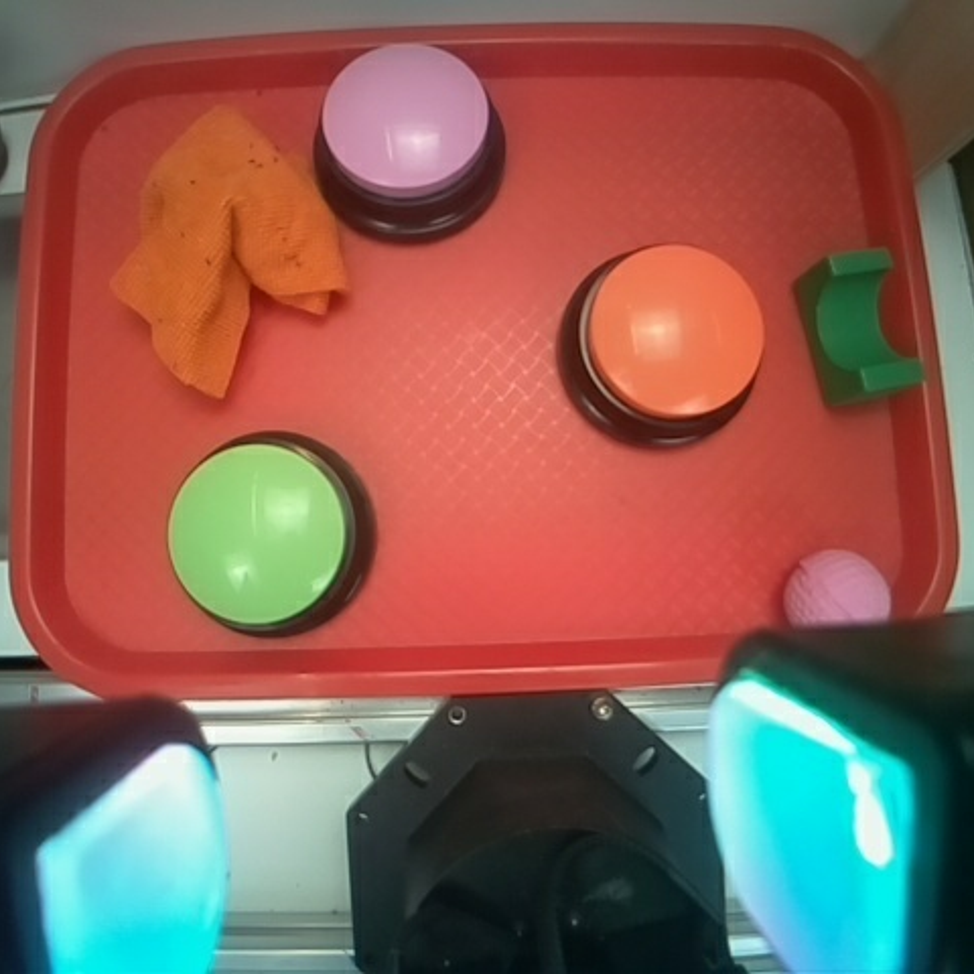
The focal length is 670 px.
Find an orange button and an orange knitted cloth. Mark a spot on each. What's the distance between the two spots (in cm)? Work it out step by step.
Orange button: at (672, 333), depth ≈ 27.1 cm
Orange knitted cloth: at (226, 242), depth ≈ 27.5 cm
Offset in the image plane ≈ 18.9 cm
Depth offset = 27.5 − 27.1 = 0.4 cm
Distance = √(offset in the image plane² + depth offset²) = √(18.9² + 0.4²) = 18.9 cm
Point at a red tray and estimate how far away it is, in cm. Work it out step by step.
Location: (467, 404)
Edges: (14, 378), (935, 340)
Apparent size = √((935 − 14)² + (378 − 340)²) = 922 px
Actual size ≈ 40.8 cm
Depth = focal length × actual size ÷ apparent size = 670 × 40.8 ÷ 922 = 29.6 cm
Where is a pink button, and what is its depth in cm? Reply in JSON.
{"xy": [400, 120], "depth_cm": 28.2}
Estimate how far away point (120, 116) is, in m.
0.305
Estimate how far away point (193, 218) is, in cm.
27.4
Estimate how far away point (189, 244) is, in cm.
27.3
